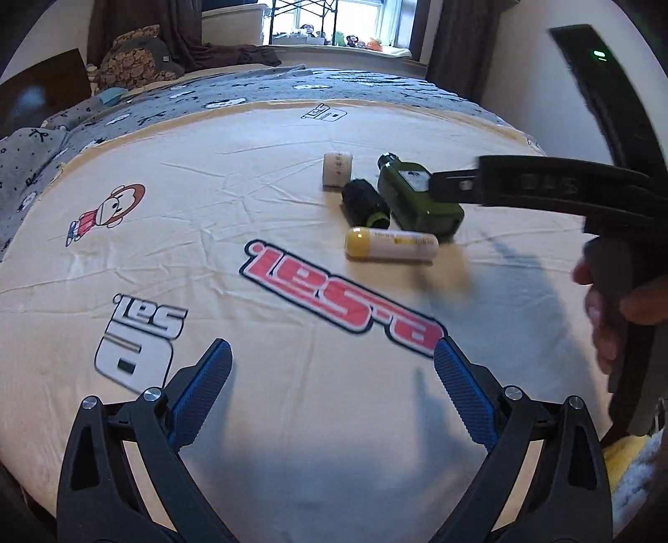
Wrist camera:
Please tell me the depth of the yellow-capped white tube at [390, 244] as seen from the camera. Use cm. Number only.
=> 17.1
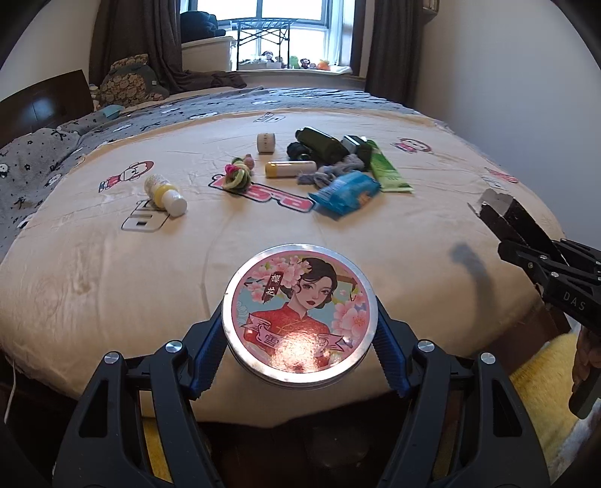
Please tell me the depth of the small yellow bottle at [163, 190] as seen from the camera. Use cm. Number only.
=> 22.2
